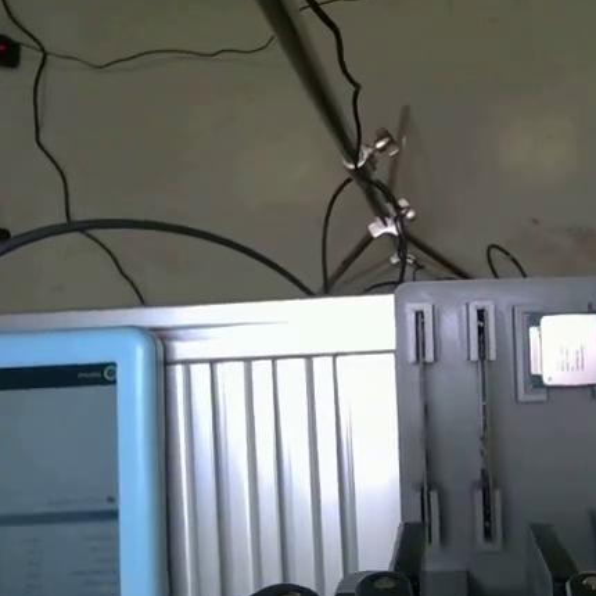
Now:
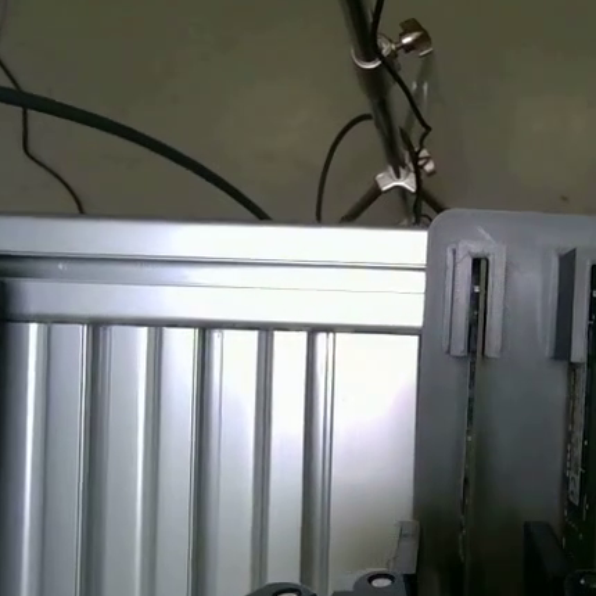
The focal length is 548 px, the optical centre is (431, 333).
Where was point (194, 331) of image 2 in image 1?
[269, 362]
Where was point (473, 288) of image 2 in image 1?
[417, 327]
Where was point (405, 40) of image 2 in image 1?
[378, 145]
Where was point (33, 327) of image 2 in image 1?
[180, 367]
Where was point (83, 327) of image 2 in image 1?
[207, 365]
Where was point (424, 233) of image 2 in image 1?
[392, 296]
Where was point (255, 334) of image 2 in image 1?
[303, 360]
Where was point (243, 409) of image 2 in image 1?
[299, 403]
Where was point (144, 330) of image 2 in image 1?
[241, 363]
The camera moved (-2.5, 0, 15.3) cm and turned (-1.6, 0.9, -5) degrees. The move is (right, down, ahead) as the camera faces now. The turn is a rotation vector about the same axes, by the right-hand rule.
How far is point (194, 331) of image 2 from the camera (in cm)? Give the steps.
Same point in image 1: (269, 362)
Lens distortion: small
With the camera's turn undone = (269, 362) rotated by (1.6, -0.9, 5) degrees = (258, 332)
Shift in x = 258 - 194 = 64 px
Pixels from centre = 258 - 431 = -173 px
Depth = (focal length * move right - pixels from centre * move ahead) / shift = (548 * (-2.5) - (-173) * 15.3) / 64 = (-1370 - (-2646.9)) / 64 = 1276.9 / 64 = 20.0 cm
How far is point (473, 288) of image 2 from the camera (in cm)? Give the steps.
Same point in image 1: (417, 327)
Lens distortion: small
With the camera's turn undone = (417, 327) rotated by (1.6, -0.9, 5) degrees = (410, 310)
Shift in x = 410 - 473 = -63 px
Pixels from centre = 410 - 431 = -21 px
Depth = (focal length * move right - pixels from centre * move ahead) / shift = (548 * (-2.5) - (-21) * 15.3) / (-63) = (-1370 - (-321.3)) / (-63) = -1048.7 / (-63) = 16.6 cm
